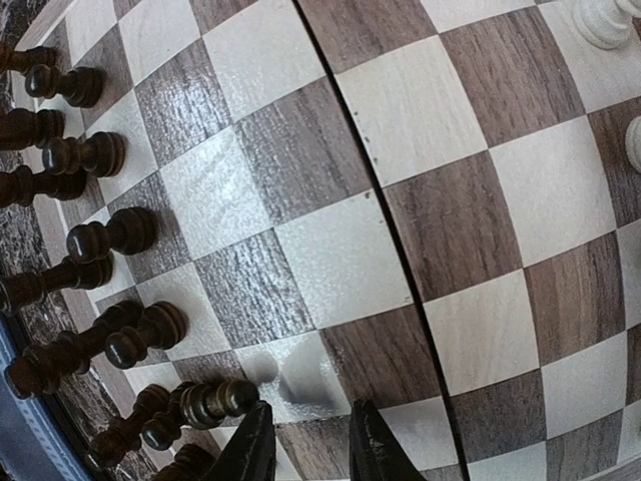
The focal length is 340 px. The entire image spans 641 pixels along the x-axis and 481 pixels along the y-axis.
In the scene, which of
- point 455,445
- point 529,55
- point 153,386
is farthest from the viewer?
point 153,386

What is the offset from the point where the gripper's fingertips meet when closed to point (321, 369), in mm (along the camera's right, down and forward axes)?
(2, -15, 2)

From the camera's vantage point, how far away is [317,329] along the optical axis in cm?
9.3

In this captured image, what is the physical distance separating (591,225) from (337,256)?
68 millimetres

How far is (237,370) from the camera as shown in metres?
0.104

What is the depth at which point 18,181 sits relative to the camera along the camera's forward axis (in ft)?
0.274

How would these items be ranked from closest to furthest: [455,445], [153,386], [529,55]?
1. [529,55]
2. [455,445]
3. [153,386]

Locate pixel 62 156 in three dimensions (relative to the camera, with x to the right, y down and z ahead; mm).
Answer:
(-73, -25, 80)

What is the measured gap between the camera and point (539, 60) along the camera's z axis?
63mm

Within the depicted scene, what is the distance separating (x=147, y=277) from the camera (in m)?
0.108

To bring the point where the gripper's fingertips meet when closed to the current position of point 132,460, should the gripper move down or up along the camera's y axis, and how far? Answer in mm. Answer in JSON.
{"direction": "down", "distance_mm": 101}

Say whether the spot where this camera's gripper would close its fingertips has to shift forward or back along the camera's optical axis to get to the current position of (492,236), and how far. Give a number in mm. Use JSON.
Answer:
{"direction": "back", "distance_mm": 18}

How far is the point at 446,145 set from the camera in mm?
74

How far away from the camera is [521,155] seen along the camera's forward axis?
0.070 m

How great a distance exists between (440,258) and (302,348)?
0.150 ft

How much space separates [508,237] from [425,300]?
2.6 cm

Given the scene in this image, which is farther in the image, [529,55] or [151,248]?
[151,248]

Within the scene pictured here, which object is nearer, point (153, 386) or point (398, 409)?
point (398, 409)

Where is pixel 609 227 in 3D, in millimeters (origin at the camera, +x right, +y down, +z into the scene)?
(77, -3, 65)

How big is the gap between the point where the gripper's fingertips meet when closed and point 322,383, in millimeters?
11

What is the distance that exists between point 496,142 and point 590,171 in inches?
1.07

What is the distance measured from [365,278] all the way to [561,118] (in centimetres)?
6.5

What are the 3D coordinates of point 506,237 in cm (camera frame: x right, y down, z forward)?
(4.7, -0.1, 7.4)

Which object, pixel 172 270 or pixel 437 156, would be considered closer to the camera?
pixel 437 156

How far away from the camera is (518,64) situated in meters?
0.065

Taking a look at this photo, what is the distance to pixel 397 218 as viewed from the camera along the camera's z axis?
3.19 inches
